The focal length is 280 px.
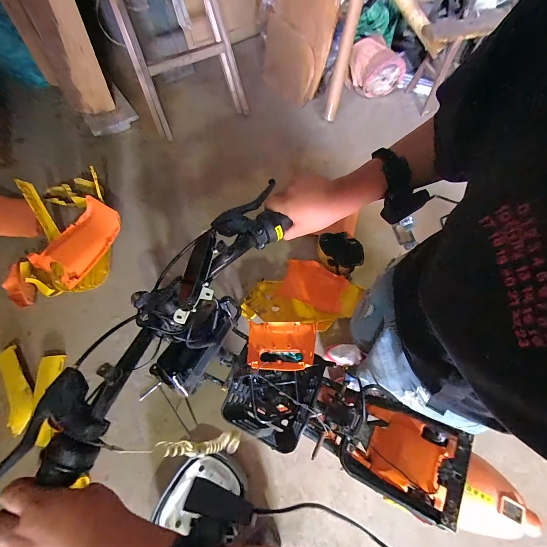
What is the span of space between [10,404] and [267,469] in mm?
1164

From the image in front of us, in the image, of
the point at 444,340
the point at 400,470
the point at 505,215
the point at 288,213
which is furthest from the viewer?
the point at 400,470

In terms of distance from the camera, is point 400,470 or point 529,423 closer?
point 529,423

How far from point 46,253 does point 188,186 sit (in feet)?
2.841

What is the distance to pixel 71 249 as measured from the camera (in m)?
1.512

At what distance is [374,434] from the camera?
3.026 ft

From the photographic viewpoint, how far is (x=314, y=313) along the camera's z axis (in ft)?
4.316

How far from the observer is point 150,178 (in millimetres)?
1708

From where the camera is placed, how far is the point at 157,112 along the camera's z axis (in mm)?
2106

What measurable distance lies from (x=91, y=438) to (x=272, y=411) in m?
0.755

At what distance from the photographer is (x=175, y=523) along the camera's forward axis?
97.2 centimetres

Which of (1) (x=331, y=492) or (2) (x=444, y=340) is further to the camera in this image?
(1) (x=331, y=492)

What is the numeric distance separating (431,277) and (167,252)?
148.8 centimetres

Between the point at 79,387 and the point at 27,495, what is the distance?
0.344ft

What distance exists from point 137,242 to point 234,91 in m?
1.360

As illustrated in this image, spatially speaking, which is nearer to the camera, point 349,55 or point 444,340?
point 444,340

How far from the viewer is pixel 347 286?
55.19 inches

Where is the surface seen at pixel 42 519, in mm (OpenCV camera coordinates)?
(-216, 230, 258)

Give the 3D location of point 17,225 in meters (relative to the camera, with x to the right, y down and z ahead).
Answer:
(-1.596, -0.302, 1.718)

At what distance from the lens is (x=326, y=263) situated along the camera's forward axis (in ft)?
4.588

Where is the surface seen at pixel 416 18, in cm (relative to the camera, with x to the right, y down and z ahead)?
(92.1, -164.3, 177.2)

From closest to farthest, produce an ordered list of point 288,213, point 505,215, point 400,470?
1. point 505,215
2. point 288,213
3. point 400,470

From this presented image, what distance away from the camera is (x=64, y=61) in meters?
1.718
